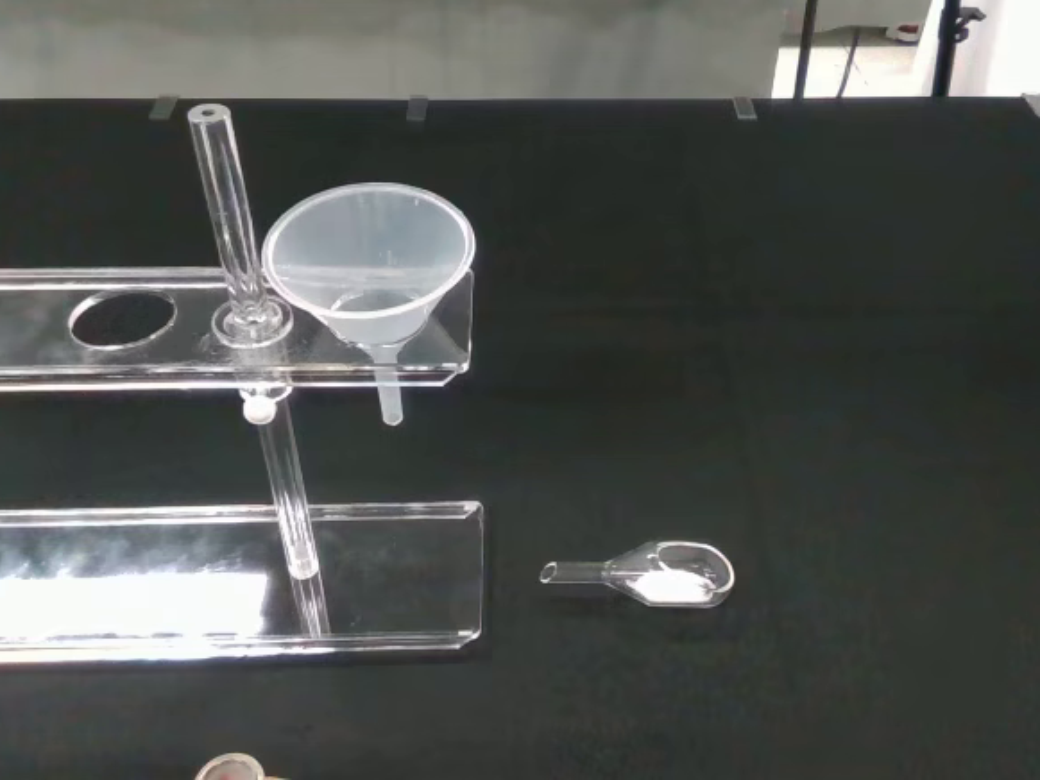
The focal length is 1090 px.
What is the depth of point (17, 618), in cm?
58.8
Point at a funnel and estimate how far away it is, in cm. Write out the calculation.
Pixel: (364, 256)
Edge pixels: (330, 328), (462, 216)
Apparent span = sqrt((462 - 330)^2 + (328 - 216)^2) = 173 px
Real span ≈ 7.8 cm
Distance from the camera = focal length * real span / apparent span = 1090 * 7.8 / 173 = 49.1 cm
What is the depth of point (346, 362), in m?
0.474
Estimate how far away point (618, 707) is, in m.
0.555
